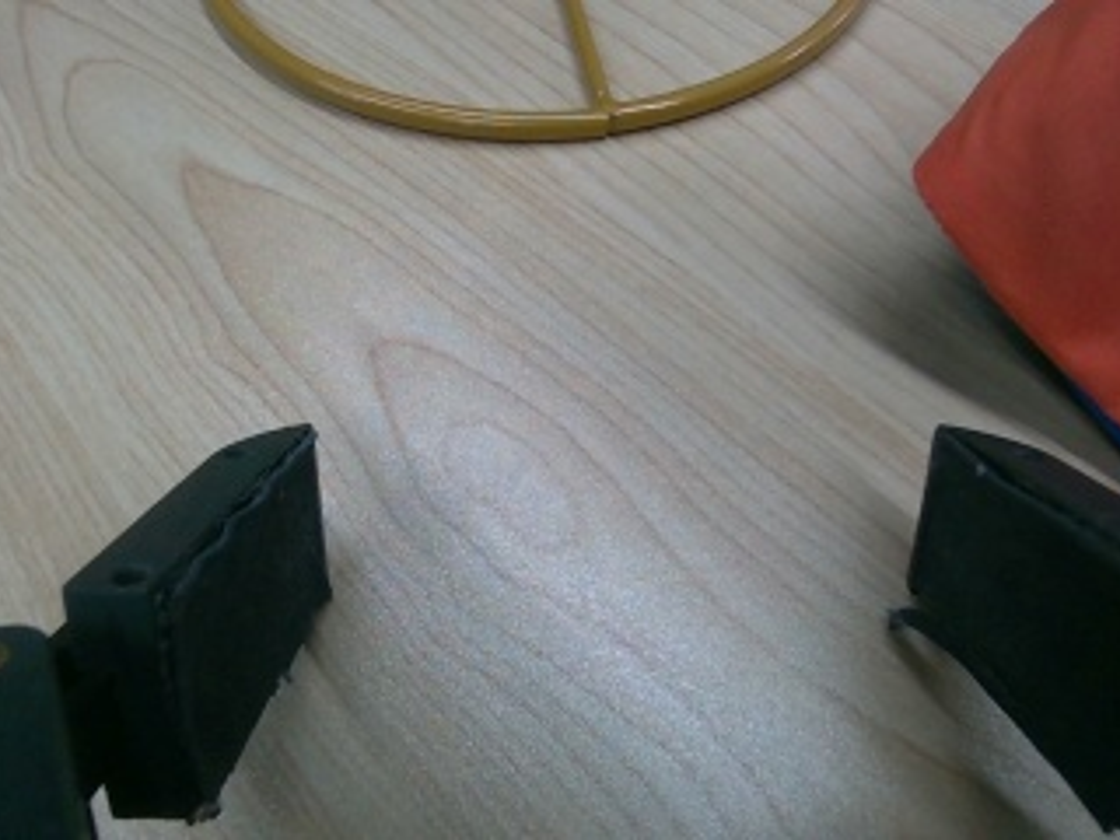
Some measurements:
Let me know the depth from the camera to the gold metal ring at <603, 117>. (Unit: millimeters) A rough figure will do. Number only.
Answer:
141
